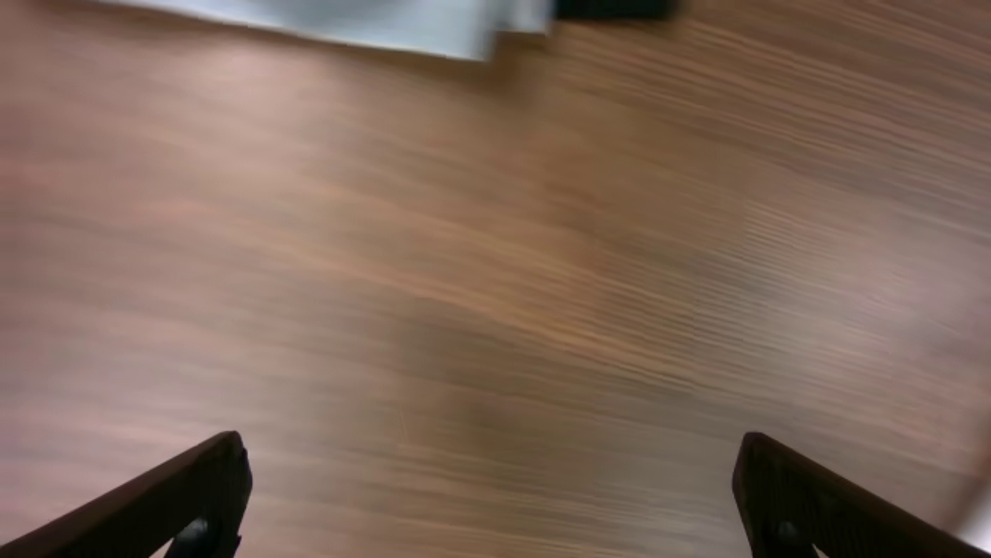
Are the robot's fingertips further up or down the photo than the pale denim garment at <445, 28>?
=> Down
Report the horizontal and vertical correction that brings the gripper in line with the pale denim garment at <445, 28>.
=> Left 1.4 cm, up 7.4 cm
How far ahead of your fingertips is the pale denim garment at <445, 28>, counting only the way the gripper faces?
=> 8.7 cm
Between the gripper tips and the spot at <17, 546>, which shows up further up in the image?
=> The gripper tips
